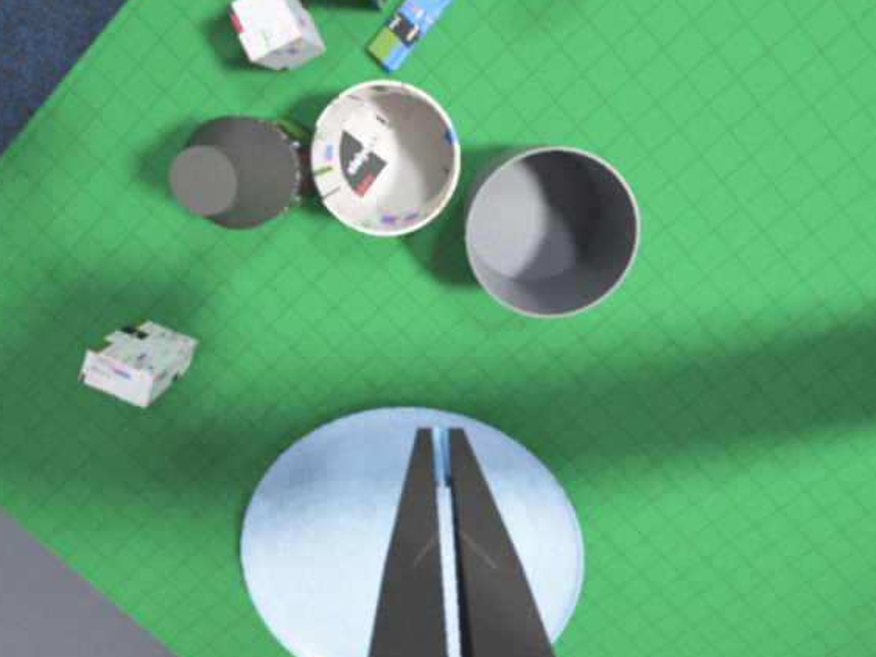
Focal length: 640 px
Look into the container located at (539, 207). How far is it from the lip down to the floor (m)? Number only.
0.082
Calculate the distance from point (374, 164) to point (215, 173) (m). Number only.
0.142
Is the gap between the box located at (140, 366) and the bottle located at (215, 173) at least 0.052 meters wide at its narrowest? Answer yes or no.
yes
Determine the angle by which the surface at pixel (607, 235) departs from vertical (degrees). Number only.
0
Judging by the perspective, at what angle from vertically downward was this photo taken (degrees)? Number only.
18
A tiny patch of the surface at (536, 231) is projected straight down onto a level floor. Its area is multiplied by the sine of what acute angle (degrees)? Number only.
90
